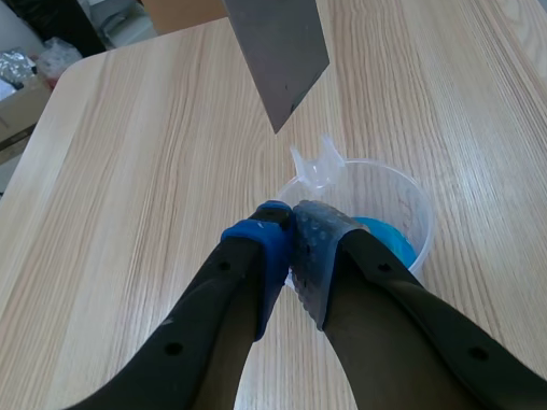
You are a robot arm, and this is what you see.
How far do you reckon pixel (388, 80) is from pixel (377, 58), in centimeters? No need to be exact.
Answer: approx. 4 cm
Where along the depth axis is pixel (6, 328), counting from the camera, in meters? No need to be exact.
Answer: approx. 0.36 m
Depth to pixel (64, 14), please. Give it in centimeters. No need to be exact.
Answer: approx. 208 cm
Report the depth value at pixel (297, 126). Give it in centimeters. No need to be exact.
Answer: approx. 42 cm
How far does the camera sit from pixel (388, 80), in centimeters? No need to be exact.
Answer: approx. 43 cm
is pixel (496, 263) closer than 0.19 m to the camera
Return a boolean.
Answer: false
